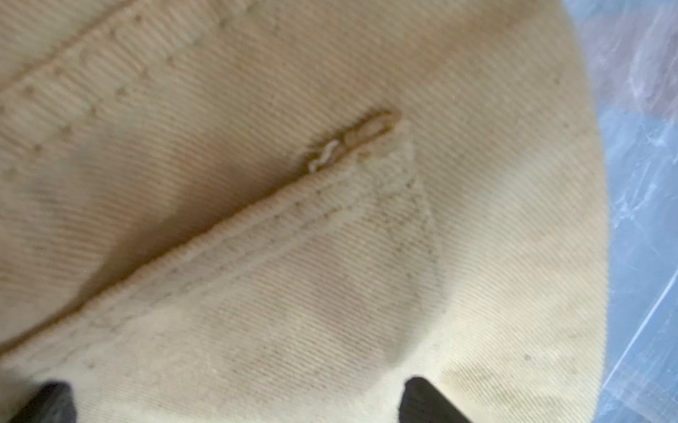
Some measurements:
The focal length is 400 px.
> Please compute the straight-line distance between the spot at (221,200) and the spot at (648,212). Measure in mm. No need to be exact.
Roughly 207mm.
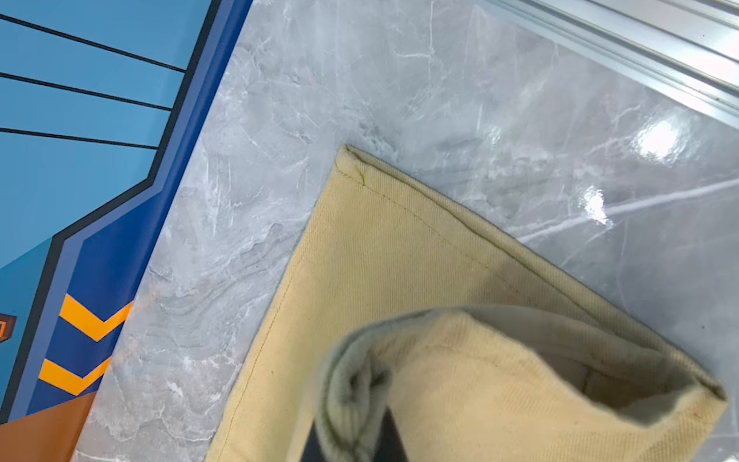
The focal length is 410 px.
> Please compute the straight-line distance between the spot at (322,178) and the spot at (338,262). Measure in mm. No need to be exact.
Roughly 57mm.
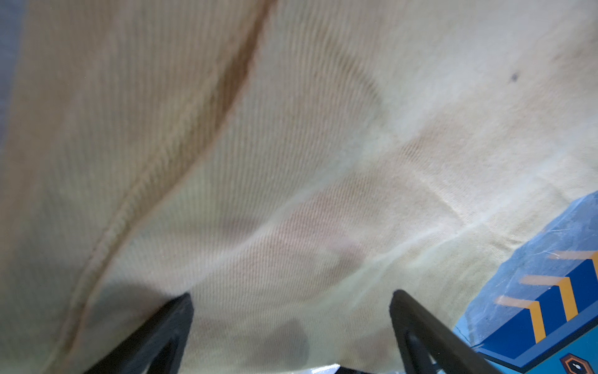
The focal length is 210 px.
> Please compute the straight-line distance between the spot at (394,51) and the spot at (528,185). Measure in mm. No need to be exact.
Roughly 137mm.
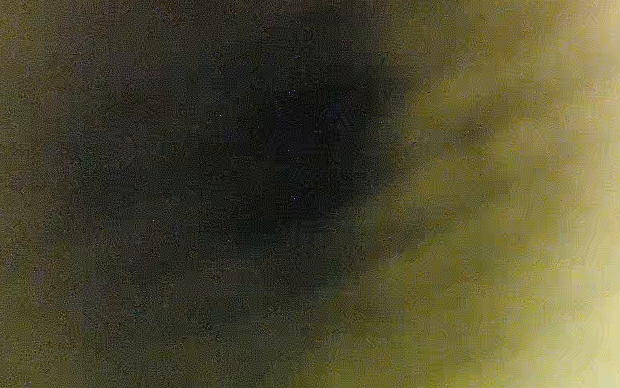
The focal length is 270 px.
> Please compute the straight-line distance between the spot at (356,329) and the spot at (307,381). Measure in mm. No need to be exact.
Roughly 13mm.
